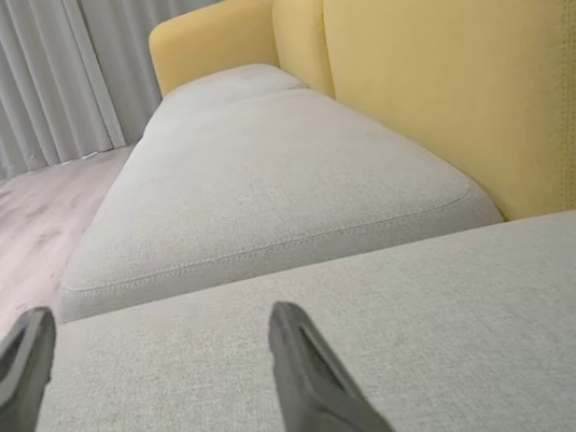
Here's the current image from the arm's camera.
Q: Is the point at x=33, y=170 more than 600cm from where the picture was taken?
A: no
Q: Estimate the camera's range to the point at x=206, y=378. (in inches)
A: around 12.9in
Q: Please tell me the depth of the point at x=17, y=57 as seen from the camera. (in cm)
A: around 340.8cm
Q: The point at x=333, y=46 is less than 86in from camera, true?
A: yes
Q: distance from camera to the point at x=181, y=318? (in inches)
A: around 16.5in
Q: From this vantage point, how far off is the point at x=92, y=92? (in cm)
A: around 350.4cm
